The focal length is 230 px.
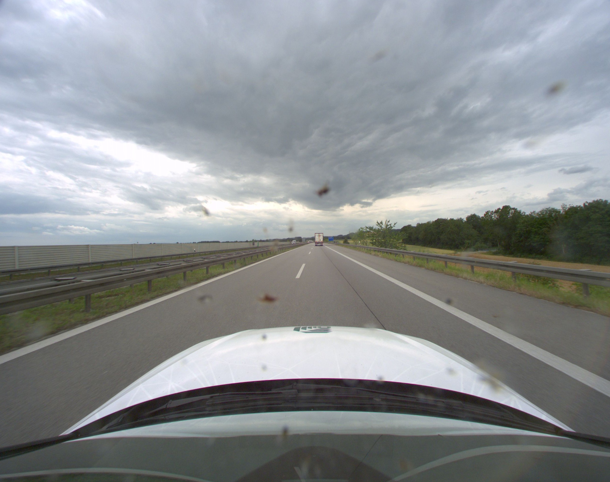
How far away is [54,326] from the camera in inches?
163

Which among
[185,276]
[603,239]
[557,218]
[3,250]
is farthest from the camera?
[557,218]

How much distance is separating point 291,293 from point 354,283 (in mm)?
2629

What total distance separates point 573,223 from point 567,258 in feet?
33.2

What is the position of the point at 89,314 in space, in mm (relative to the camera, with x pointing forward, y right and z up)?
(4912, -4741, -1580)

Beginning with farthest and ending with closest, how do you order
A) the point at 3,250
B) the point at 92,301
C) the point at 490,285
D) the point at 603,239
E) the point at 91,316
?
1. the point at 603,239
2. the point at 3,250
3. the point at 490,285
4. the point at 92,301
5. the point at 91,316

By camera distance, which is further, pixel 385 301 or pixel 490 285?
pixel 490 285

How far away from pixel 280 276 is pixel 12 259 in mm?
19286

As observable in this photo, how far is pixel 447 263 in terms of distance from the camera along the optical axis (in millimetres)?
12745

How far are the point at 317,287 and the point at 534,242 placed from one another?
103 m

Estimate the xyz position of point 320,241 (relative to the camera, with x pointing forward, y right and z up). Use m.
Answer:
(70.02, 3.44, -0.51)

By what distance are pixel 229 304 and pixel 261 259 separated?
14.4 metres

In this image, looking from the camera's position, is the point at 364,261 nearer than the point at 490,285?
No

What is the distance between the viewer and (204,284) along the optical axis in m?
8.36

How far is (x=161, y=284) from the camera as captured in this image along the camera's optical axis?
8204 millimetres

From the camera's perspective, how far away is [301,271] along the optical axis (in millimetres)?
11317

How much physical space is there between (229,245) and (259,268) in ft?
152

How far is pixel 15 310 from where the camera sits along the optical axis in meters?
3.82

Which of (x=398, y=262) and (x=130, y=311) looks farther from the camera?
(x=398, y=262)

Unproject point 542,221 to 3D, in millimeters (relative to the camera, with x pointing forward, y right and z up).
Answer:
(74292, 75782, 5825)

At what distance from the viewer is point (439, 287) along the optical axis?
282 inches

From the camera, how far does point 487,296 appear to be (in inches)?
235

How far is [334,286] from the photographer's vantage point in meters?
7.57
